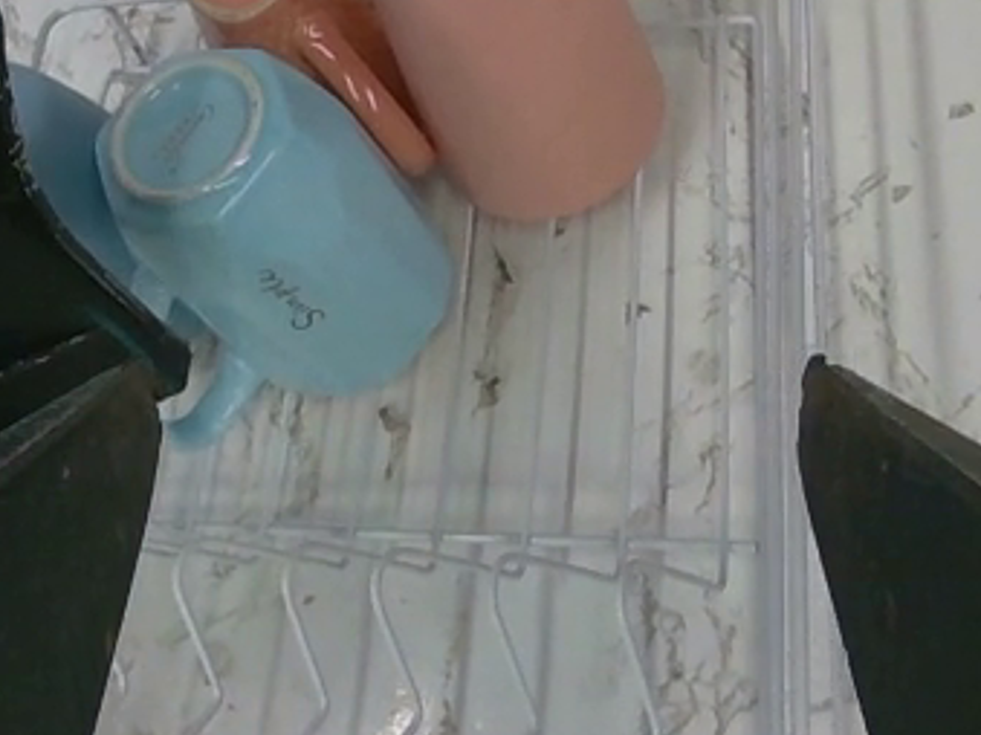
**An arrow in the image starts at the tall salmon-pink cup at column 496, row 4 and ends at the salmon-pink mug at column 305, row 15. Ignoring vertical movement, which way does it point, right or left?**
Left

**Would a small move of the gripper to the camera's left take it farther from the salmon-pink mug at column 305, row 15?**
No

